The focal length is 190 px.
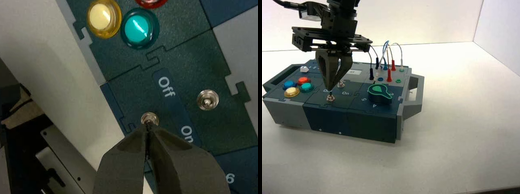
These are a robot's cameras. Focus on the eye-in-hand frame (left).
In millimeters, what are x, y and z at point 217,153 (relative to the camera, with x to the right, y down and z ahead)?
(77, 49, 157)

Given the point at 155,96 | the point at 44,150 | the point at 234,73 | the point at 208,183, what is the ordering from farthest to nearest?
the point at 44,150, the point at 155,96, the point at 234,73, the point at 208,183

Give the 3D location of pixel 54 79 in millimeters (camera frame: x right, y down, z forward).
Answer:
(-122, -28, 308)

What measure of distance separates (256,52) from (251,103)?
0.038 meters

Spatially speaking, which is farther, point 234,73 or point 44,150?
point 44,150

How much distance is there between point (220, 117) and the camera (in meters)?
0.149

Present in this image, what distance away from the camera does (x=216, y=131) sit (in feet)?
0.502

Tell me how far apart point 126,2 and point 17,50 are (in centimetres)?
25.3

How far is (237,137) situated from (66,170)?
16.99 inches

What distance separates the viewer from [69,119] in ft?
1.050

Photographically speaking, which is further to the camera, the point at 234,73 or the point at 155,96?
the point at 155,96

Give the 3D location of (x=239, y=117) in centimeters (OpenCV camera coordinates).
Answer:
(8.9, 1.6, 14.4)

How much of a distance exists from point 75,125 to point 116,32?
0.208 m

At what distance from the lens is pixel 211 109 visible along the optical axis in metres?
0.150

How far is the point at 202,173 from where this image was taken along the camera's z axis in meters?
0.070

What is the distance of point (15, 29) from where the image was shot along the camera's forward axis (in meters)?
0.309

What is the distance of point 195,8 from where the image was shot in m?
0.137

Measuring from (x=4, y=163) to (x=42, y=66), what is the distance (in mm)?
156

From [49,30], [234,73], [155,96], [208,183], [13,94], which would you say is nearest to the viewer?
[208,183]

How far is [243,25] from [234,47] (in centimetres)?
1.6

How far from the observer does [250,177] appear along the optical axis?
15.3 cm

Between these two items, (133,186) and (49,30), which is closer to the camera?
(133,186)

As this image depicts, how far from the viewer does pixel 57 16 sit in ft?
0.901
